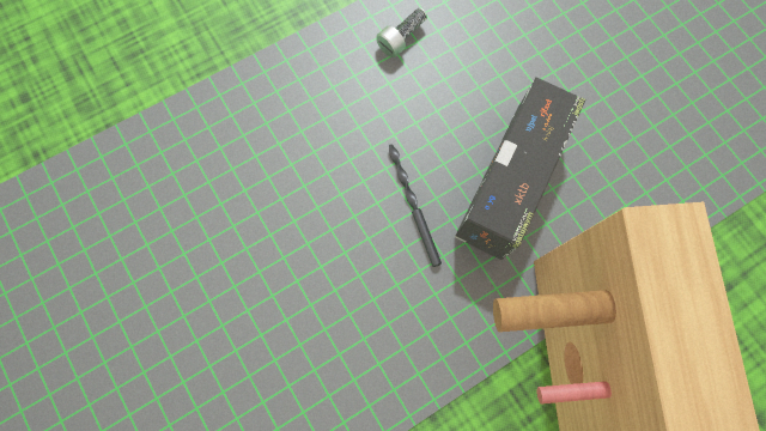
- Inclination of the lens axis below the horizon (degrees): 75
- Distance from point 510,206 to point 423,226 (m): 0.047
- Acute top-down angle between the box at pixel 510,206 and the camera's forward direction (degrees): 22
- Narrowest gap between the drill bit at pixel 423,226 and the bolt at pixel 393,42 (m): 0.050
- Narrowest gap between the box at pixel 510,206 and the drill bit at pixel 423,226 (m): 0.011
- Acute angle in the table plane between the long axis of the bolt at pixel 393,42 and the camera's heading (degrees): 39
